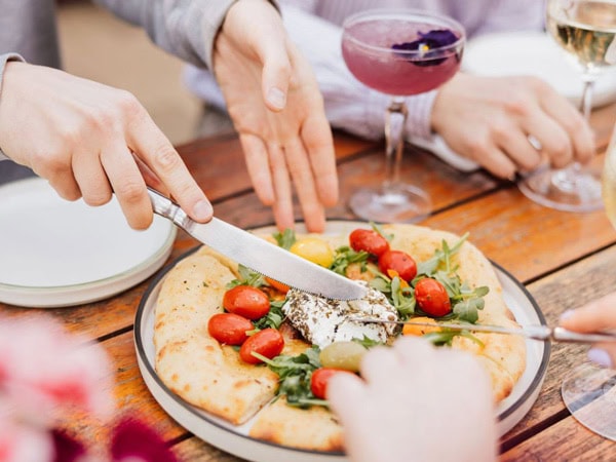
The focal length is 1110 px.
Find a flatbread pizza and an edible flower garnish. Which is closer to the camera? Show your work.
Flatbread pizza: at (314, 335), depth: about 68.0 cm
Edible flower garnish: at (428, 47), depth: about 86.0 cm
Compare the depths: 68.0 < 86.0
Closer: flatbread pizza
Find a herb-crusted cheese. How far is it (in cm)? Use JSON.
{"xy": [338, 317], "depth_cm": 68.8}
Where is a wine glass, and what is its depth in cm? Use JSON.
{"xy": [399, 75], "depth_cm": 85.7}
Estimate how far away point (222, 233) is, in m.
0.72
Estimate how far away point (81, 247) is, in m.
0.80
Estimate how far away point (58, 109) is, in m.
0.69
